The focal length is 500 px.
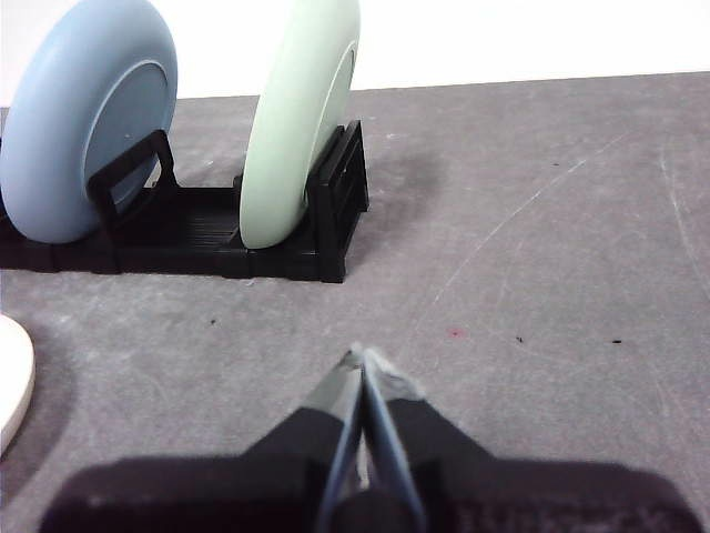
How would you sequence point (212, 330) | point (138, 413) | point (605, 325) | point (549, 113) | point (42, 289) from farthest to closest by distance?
point (549, 113)
point (42, 289)
point (212, 330)
point (605, 325)
point (138, 413)

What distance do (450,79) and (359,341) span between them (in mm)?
542

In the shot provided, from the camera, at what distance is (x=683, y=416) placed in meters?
0.243

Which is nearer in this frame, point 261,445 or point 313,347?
point 261,445

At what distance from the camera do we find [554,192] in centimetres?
43.6

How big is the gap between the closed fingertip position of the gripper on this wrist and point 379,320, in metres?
0.190

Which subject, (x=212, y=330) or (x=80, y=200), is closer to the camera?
(x=212, y=330)

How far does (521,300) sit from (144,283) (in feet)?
0.902

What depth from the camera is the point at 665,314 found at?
0.988 feet

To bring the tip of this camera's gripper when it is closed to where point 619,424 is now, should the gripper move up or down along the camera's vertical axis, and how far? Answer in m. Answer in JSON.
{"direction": "down", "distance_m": 0.051}

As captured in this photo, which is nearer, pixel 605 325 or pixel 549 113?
pixel 605 325

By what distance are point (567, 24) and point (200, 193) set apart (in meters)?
0.530

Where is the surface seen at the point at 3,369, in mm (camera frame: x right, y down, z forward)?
(-208, 60, 289)

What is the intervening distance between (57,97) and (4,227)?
19.3 cm

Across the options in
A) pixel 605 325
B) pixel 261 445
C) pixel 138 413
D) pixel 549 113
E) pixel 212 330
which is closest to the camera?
pixel 261 445

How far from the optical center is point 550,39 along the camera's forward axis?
0.678 meters

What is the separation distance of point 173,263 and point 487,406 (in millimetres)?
254

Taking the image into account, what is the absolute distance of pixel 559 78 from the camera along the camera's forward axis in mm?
703

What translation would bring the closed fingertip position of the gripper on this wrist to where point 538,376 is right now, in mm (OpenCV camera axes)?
(95, 35, 138)

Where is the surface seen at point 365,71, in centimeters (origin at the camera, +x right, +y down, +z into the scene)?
(0.2, -28.6, 74.2)

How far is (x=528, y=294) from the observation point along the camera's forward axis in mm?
329

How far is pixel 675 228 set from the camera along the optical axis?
0.374 m

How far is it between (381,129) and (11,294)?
0.410 meters

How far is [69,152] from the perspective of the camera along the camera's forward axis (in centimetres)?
32.1

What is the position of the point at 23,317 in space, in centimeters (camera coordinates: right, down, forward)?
(-24.4, 3.7, 36.0)

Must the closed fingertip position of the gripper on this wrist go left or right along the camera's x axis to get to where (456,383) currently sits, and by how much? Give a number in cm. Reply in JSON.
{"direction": "right", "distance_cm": 5.1}

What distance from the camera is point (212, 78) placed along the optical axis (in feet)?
2.581
